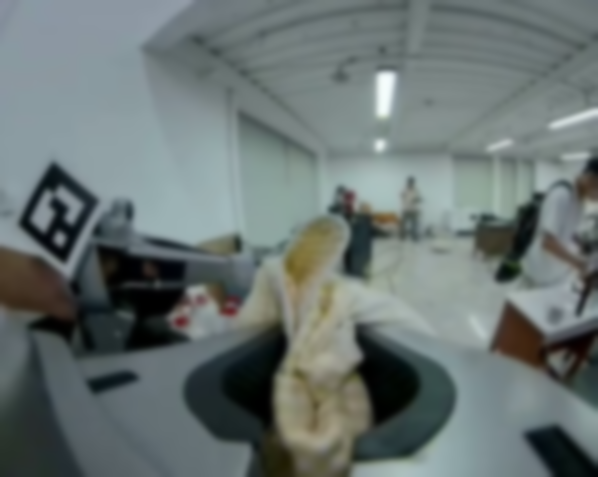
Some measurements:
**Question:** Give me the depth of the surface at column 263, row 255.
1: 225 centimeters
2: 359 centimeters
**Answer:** 1

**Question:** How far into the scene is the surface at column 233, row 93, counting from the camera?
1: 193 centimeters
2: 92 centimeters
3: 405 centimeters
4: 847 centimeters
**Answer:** 1

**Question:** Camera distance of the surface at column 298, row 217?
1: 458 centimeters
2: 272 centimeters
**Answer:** 1

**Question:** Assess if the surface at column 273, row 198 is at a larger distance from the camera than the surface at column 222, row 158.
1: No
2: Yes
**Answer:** 2

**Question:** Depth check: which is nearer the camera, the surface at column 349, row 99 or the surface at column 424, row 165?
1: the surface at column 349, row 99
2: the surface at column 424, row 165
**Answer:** 1

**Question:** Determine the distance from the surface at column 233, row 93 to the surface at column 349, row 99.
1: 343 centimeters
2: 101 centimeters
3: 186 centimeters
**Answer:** 3

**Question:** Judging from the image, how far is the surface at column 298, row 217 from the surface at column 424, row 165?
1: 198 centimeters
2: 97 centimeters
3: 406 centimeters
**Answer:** 3

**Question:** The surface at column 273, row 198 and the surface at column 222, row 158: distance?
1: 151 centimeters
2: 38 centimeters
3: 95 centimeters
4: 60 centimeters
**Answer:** 1

